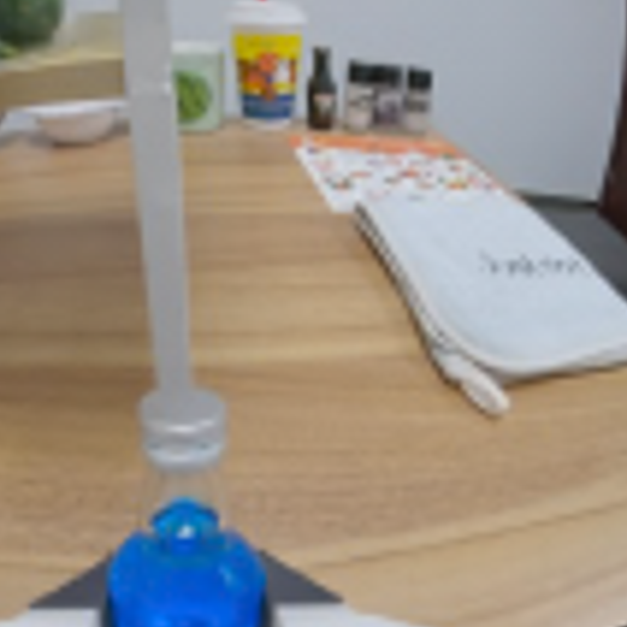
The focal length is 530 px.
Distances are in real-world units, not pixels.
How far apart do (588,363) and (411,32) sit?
196.6 cm

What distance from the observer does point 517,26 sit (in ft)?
6.294

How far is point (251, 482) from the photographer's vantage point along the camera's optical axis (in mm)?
204

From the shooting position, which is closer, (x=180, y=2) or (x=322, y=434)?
(x=322, y=434)

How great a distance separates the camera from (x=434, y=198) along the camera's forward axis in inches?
15.98

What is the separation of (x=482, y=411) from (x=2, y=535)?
0.227 metres

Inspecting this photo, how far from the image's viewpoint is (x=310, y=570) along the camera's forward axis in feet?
0.577

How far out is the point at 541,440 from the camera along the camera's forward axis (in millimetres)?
241

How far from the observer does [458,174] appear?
0.516m

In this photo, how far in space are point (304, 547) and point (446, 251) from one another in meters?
0.220

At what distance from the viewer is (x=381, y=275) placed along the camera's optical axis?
343 millimetres

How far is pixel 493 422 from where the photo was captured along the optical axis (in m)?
0.247

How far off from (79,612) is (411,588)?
0.130 meters

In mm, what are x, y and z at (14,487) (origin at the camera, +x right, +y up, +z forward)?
(-119, -74, 178)

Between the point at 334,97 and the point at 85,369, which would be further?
the point at 334,97

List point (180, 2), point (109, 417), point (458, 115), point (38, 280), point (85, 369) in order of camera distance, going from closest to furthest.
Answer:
1. point (109, 417)
2. point (85, 369)
3. point (38, 280)
4. point (180, 2)
5. point (458, 115)

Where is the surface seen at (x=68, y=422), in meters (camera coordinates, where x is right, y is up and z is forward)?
(-0.109, -0.051, 0.211)

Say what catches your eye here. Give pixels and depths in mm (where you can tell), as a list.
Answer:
- small grey cap [186,428]
- white lid [269,14]: 487 mm
